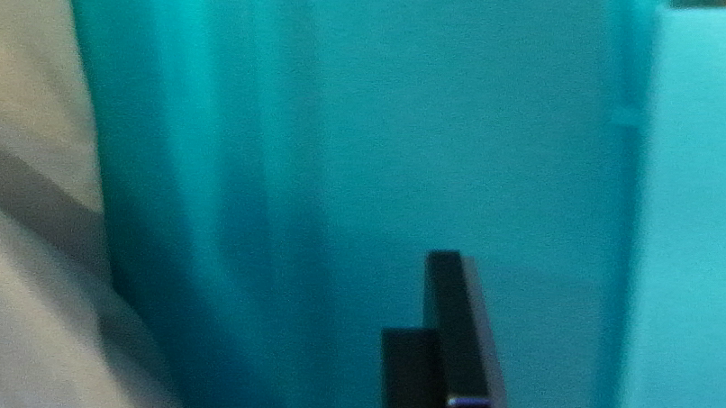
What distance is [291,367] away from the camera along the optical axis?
9.24 inches

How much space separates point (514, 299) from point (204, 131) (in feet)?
0.27

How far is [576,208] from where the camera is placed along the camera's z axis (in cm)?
17.7

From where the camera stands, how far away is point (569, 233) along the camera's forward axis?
179 millimetres

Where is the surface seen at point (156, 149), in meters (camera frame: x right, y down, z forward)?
(-0.051, -0.013, 0.233)

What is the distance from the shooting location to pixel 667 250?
16.3cm

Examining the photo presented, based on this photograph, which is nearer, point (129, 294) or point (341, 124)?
point (341, 124)

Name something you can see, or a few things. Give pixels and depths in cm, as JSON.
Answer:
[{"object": "lunch box", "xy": [352, 79], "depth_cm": 19.6}]

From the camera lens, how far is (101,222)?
0.24m

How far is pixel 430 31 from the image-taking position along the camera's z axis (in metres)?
0.18

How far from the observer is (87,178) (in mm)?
227

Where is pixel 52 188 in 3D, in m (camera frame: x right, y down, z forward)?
(-0.072, -0.003, 0.220)

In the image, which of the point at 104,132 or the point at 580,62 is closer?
the point at 580,62

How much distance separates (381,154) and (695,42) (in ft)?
0.23

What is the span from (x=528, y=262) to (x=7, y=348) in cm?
10.8

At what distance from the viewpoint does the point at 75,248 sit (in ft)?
0.76

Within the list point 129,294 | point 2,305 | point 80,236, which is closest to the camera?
point 2,305

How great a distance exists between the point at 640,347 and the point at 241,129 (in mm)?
100
